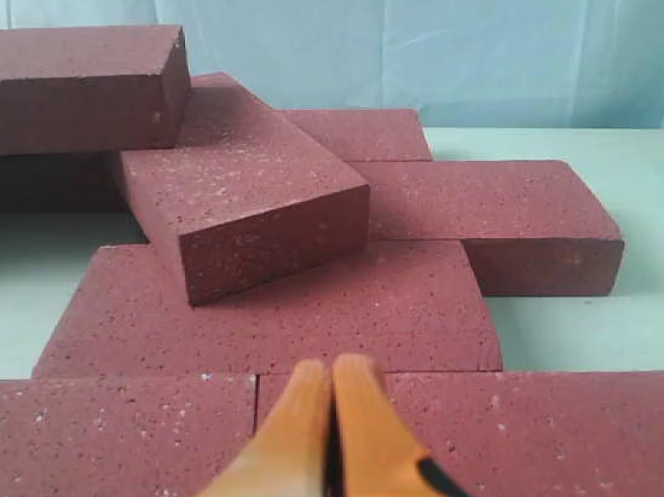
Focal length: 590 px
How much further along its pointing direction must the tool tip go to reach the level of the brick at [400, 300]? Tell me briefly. 20.7 centimetres more.
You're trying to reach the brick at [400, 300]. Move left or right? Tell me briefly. right
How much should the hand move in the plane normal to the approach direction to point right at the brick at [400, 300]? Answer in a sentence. Go 3.9 centimetres right and 7.8 centimetres down.
